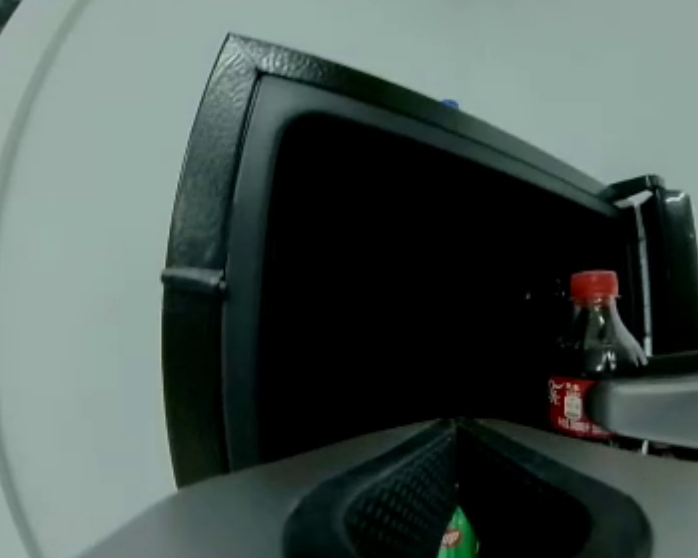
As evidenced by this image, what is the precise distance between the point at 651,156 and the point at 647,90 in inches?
7.07

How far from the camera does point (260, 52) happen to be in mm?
118

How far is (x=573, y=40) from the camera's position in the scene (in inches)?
20.71

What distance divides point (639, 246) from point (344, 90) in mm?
313

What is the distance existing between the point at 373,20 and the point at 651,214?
76.4 cm

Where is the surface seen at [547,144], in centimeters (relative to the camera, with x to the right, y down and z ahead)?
(47.7, -34.6, 59.8)

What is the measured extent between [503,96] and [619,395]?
89.1cm

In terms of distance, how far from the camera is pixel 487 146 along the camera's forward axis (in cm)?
15.3

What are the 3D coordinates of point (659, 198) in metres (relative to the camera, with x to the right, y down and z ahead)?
(0.289, -0.079, 0.181)

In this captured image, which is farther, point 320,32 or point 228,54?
point 320,32

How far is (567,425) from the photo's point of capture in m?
0.126

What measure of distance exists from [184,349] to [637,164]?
790mm

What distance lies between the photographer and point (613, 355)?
0.115 m

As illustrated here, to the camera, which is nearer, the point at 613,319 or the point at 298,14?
the point at 613,319

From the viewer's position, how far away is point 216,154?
0.368 ft

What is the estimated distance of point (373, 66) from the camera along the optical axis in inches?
24.07

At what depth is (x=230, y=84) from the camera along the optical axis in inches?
4.50

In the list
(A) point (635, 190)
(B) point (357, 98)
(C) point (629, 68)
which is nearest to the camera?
(B) point (357, 98)

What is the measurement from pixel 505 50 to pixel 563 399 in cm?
101.5

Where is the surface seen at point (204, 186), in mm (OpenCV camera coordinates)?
(-54, -33, 110)

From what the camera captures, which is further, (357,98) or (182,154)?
(182,154)

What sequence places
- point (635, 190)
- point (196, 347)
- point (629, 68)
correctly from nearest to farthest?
1. point (196, 347)
2. point (635, 190)
3. point (629, 68)

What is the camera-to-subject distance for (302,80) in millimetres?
123
